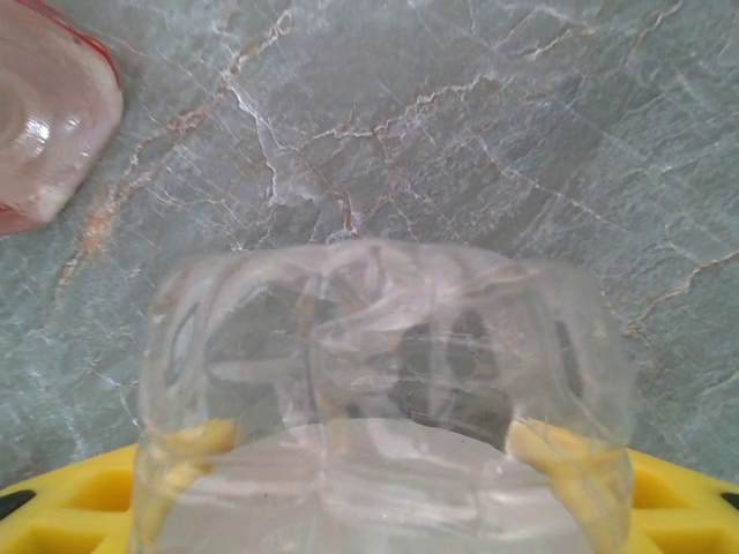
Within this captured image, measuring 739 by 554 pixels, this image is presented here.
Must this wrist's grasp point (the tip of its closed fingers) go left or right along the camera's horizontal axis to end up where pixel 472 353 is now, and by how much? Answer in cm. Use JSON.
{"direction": "right", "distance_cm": 2.3}

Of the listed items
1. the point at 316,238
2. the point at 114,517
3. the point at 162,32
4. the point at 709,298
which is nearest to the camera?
the point at 114,517

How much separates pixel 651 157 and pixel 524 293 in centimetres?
4.1

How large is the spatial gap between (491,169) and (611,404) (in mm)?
60

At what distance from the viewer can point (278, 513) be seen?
0.061 m

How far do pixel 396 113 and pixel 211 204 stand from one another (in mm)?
59

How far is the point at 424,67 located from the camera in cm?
11.6

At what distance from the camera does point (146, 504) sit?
0.199 ft

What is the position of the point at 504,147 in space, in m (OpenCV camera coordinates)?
(0.032, -0.031, 0.109)

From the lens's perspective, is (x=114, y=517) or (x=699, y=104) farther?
(x=699, y=104)

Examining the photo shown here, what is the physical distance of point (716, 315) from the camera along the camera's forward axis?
0.094m

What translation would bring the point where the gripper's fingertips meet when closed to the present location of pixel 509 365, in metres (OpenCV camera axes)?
(0.031, -0.014, 0.010)

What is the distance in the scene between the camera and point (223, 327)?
4.90 inches

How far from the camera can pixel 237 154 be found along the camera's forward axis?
0.425ft

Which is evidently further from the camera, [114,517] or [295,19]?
[295,19]

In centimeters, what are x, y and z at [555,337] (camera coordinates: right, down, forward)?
(4.1, 1.5, 10.2)

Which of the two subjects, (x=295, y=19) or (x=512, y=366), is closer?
(x=512, y=366)

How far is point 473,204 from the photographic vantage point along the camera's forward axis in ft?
0.361

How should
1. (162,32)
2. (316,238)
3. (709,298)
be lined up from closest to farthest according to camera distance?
(709,298) < (316,238) < (162,32)

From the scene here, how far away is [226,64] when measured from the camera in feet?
0.437

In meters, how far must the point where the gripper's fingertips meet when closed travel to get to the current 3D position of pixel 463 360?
0.028

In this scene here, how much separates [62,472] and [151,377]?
2.47 inches

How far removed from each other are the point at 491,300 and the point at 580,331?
21mm

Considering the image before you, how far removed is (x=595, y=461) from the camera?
0.073 meters

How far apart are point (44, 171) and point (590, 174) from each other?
149 millimetres

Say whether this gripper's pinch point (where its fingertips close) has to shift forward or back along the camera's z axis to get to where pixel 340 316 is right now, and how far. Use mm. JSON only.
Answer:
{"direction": "forward", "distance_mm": 23}

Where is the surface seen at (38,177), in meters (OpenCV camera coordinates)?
(-0.098, -0.028, 0.131)
